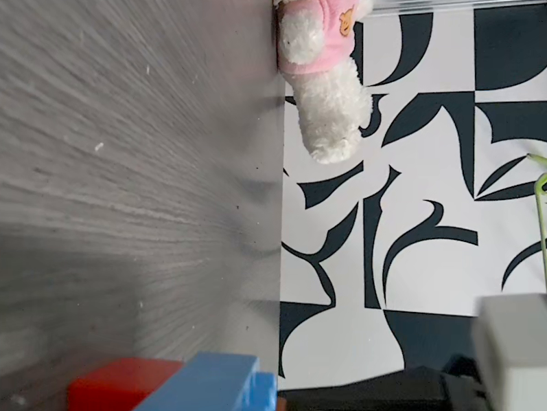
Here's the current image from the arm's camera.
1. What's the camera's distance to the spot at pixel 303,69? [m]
0.55 m
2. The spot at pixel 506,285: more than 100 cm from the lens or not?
no
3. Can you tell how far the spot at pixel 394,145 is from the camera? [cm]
78 cm
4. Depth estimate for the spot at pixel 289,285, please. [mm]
766 mm
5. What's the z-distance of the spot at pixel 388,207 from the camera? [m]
0.77 m
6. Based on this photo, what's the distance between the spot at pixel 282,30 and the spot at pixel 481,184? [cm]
41 cm
